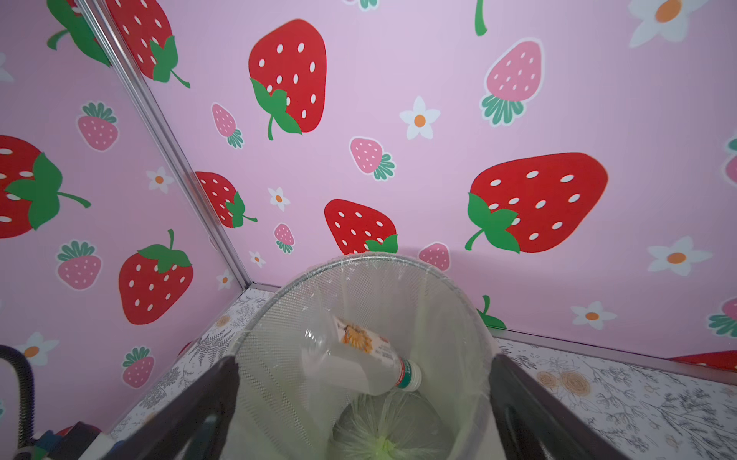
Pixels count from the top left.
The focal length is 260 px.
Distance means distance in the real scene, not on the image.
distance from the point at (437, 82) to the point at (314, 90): 216 millimeters
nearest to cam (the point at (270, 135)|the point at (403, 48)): the point at (403, 48)
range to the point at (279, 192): 635 millimeters
